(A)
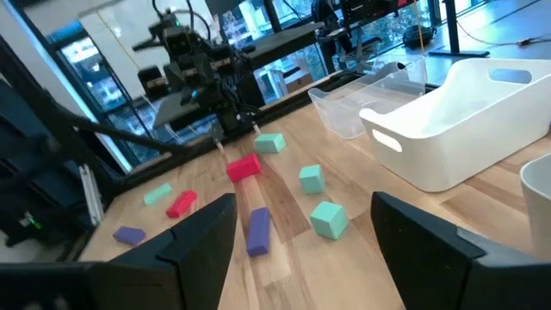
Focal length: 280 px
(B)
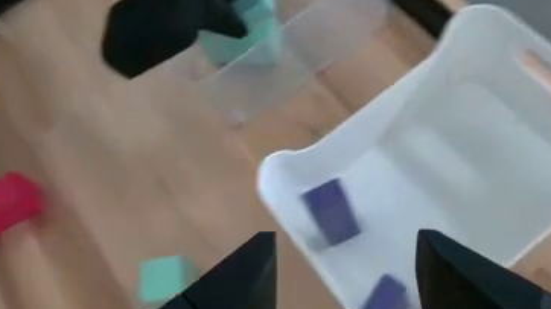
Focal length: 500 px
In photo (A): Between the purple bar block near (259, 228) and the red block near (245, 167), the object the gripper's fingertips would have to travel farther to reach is the red block.
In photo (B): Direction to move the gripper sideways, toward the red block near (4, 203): left.
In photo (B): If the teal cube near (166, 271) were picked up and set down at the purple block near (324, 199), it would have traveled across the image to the right.
